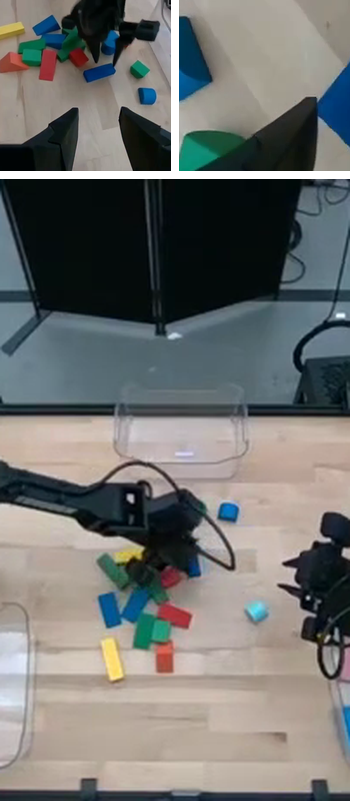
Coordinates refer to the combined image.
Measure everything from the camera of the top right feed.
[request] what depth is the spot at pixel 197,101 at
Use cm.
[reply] roughly 18.3cm
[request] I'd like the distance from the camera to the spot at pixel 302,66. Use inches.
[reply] roughly 5.6in
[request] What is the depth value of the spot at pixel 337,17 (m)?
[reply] roughly 0.128m
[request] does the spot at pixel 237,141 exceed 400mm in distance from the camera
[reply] no
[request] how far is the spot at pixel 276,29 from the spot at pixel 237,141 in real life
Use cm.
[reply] roughly 5.7cm
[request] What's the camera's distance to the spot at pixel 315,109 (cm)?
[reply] roughly 9.3cm
